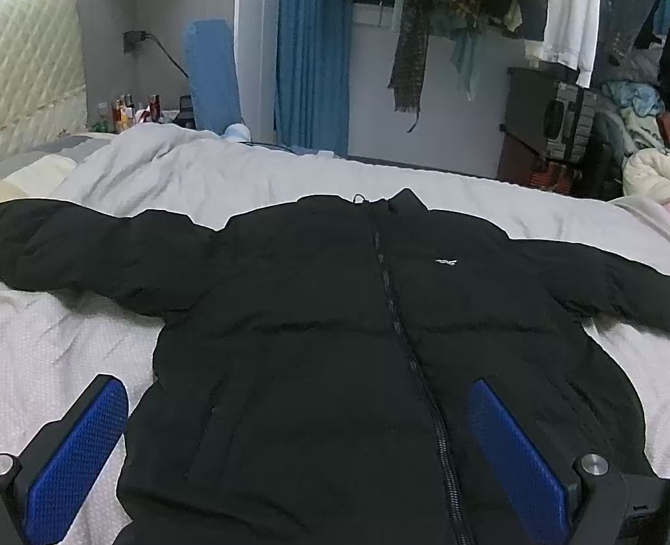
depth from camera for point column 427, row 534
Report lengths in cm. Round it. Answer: 26 centimetres
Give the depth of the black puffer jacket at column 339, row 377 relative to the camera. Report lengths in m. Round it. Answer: 0.41 metres
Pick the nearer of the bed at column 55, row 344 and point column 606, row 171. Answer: the bed at column 55, row 344
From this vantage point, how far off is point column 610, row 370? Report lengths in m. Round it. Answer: 0.43 metres
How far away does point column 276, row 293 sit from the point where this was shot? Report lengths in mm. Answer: 518 millimetres
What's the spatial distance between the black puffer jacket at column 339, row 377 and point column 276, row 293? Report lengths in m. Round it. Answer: 0.16 metres
